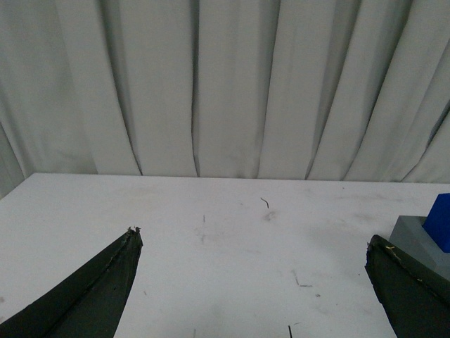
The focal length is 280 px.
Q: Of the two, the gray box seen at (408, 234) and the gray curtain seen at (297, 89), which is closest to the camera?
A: The gray box
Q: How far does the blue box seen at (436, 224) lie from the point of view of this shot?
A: Approximately 36.5 centimeters
